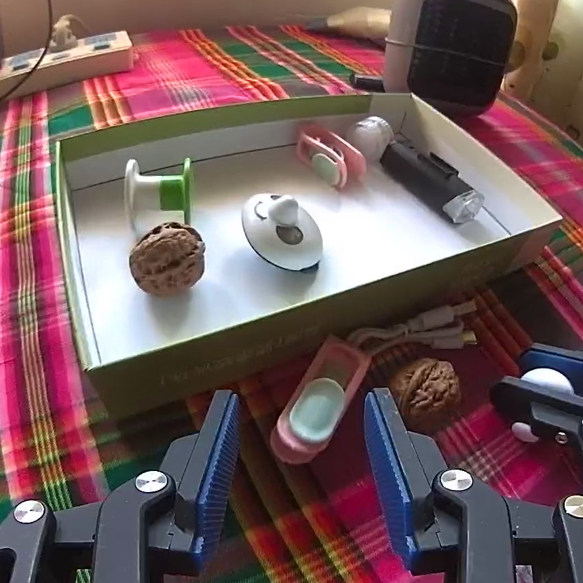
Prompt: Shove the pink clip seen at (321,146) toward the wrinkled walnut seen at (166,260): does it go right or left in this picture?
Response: left

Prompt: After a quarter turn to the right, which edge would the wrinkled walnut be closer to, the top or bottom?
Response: top

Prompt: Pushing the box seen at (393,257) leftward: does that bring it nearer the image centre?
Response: yes

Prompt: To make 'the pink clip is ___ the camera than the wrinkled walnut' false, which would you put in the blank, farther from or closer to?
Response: closer to

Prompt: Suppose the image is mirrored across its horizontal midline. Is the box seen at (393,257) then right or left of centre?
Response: right

